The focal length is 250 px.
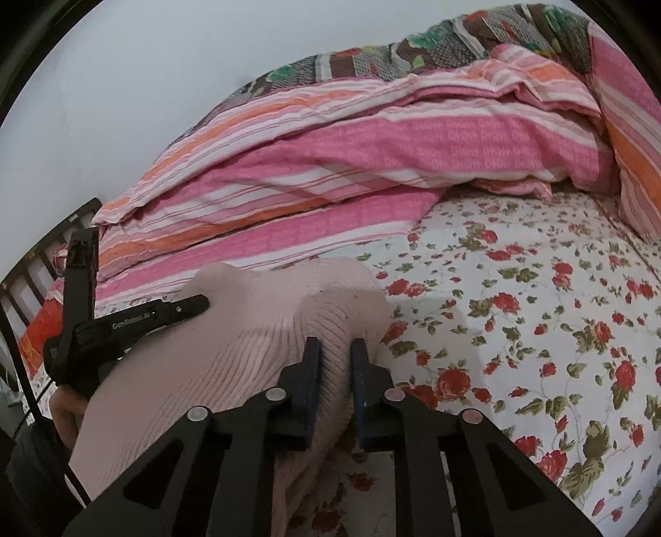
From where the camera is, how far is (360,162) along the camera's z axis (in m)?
0.27

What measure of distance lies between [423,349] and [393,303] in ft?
0.17

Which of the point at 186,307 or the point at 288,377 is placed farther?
the point at 186,307

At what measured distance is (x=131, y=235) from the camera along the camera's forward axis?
0.41 m

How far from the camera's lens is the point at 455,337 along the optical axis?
0.474 ft

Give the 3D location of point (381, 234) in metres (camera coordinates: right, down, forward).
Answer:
(0.050, -0.051, 0.271)

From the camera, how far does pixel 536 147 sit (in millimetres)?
203

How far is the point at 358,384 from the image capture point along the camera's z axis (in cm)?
8.7

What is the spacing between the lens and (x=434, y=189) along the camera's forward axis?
11.51 inches

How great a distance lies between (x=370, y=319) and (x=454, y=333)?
5.8 centimetres

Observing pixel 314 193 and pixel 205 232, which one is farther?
pixel 205 232

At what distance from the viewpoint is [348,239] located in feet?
0.92

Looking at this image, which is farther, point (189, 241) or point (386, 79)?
point (189, 241)

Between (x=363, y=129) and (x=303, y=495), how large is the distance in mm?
326

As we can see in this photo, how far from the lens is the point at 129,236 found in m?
0.41

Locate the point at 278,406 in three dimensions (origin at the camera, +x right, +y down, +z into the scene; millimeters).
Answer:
(-18, 40, 73)

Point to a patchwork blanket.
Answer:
(413, 54)

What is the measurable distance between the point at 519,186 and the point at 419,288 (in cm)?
21.9
